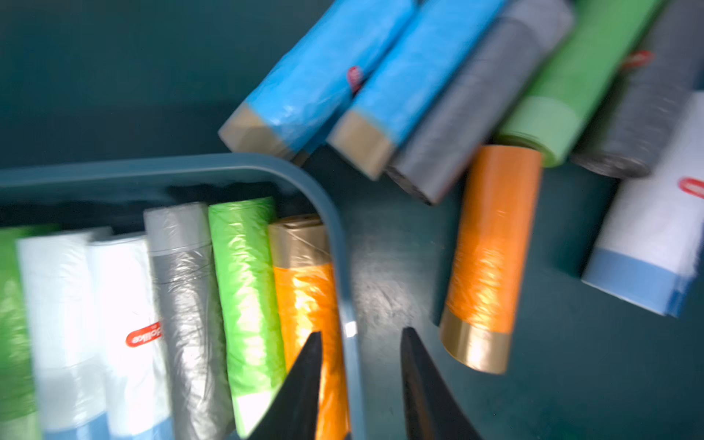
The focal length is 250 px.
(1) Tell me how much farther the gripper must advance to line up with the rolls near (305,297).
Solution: About 60 millimeters, forward only.
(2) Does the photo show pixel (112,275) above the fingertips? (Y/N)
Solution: Y.
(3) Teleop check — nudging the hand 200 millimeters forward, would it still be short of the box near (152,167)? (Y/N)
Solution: N
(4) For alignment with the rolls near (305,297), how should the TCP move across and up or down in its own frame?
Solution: The in-plane displacement from the gripper axis to the rolls near (305,297) amounts to 35 millimeters to the left and 33 millimeters down.
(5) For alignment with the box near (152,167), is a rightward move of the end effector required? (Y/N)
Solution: N
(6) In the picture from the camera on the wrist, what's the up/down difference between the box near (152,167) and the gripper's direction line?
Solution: The box near (152,167) is 48 millimeters up.
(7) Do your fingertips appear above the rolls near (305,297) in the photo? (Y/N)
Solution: N.
